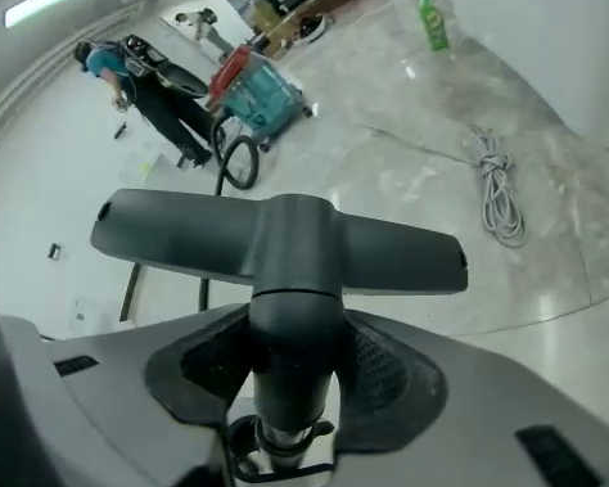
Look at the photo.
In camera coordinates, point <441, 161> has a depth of 39.9 cm.
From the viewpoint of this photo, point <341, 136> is 63.7 cm away.
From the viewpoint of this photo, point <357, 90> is 66.6 cm away.
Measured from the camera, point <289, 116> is 82.1 cm away.
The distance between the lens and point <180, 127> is 132.8 cm.
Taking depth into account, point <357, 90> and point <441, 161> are 53.6 cm apart.
